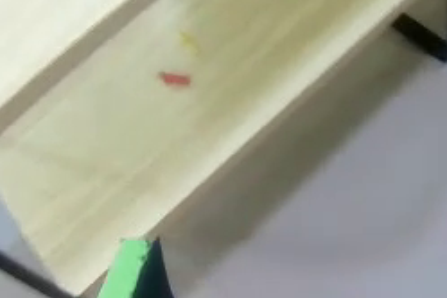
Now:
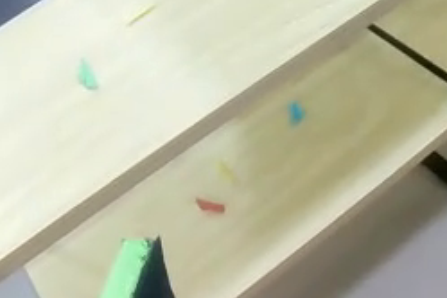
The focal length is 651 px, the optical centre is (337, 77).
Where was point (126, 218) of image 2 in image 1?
[85, 100]
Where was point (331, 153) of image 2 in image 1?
[298, 11]
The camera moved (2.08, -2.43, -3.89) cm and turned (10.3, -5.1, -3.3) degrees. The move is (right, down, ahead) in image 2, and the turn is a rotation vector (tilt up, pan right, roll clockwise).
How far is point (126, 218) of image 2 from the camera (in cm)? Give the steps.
Match in image 1: (85, 100)
Lens distortion: too large to triangulate
Depth by eye ≈ 54.2 cm
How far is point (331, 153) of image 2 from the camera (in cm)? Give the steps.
Match in image 1: (298, 11)
Lens distortion: small
With the camera's turn undone = (298, 11) rotated by (-10.3, 5.1, 3.3) degrees = (357, 128)
Disparity in x = 357 - 331 = 26 px
Pixels from centre = 357 - 337 = 20 px
Depth = (focal length × move right - pixels from centre × move ahead) / disparity = (651 × 2.08 - 20 × (-3.89)) / 26 = (1354.08 - (-77.8)) / 26 = 1431.88 / 26 = 55.1 cm
